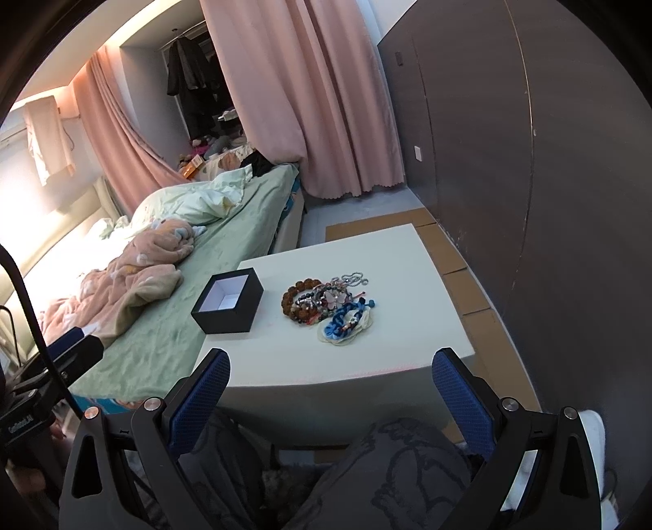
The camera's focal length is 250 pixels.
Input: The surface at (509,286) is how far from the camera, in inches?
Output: 26.8 in, roughly.
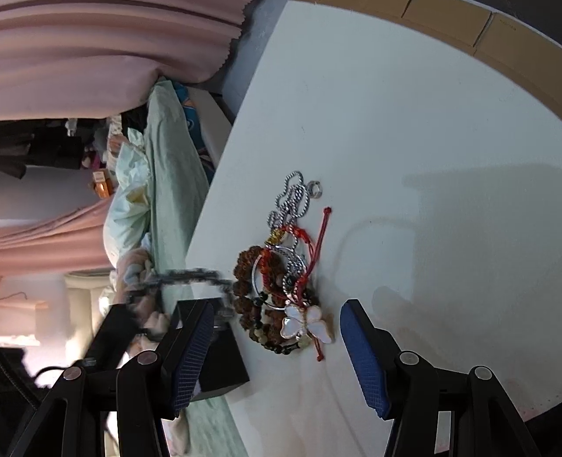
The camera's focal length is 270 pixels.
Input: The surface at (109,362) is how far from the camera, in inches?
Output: 4.4 in, roughly.
